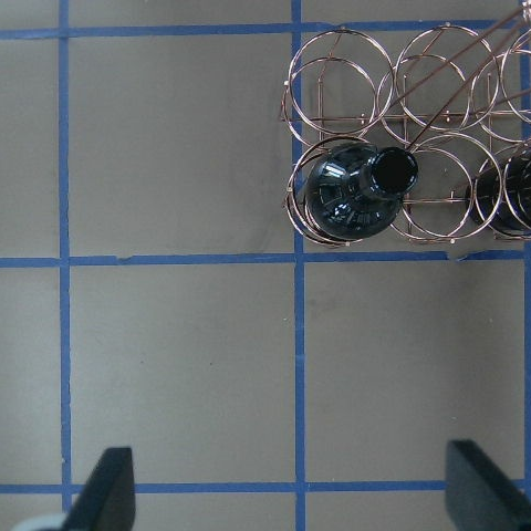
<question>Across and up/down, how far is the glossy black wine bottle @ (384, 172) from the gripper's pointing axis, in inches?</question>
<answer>Move the gripper 2.5 in to the right and 3.9 in up.</answer>
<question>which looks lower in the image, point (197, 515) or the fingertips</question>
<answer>In the image, point (197, 515) appears lower than the fingertips.</answer>
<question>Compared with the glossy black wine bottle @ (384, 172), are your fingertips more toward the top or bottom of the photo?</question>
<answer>The fingertips are closer to the bottom edge than the glossy black wine bottle @ (384, 172).</answer>
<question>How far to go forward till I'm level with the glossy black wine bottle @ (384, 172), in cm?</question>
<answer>Around 13.1 cm forward.</answer>
